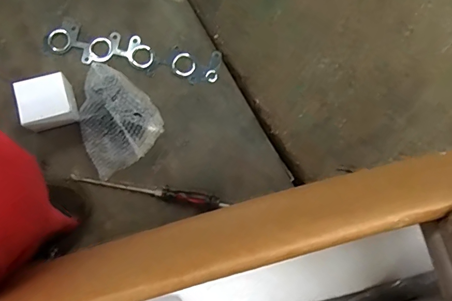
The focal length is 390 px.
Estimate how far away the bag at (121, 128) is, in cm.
64.3
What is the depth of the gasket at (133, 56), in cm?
69.9
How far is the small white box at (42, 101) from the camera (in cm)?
64.1
